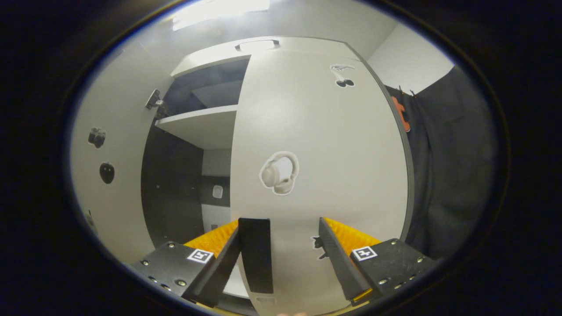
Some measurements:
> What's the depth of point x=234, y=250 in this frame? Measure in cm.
About 9.9 cm.
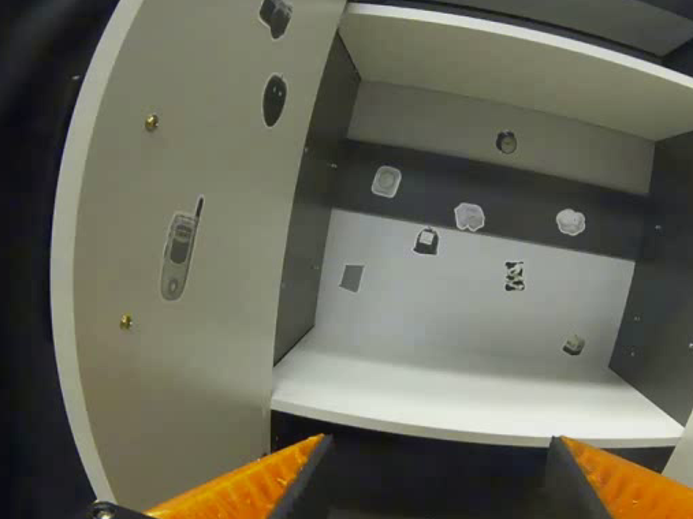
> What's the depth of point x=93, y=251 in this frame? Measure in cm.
About 15.4 cm.
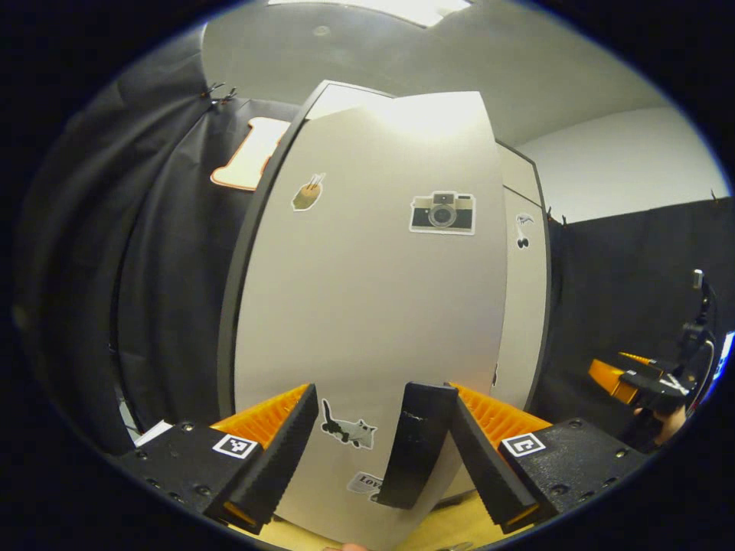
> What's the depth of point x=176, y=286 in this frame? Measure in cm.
About 45.8 cm.
